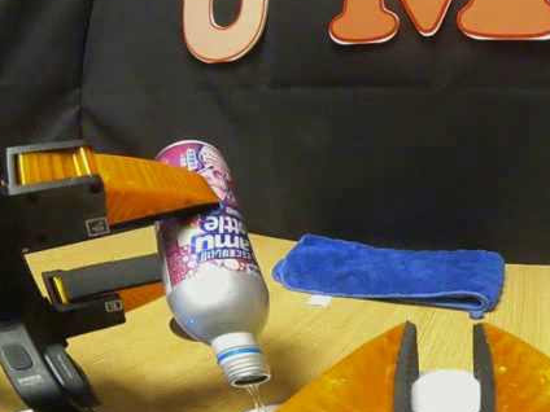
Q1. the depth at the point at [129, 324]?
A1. 49.7 centimetres

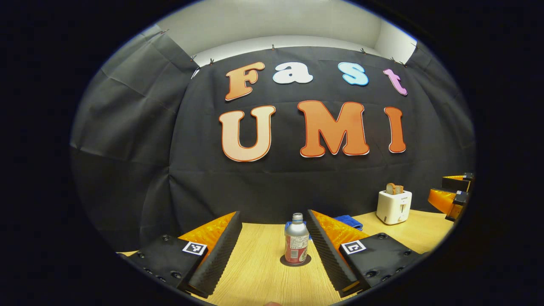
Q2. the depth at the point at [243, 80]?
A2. 81.3 centimetres

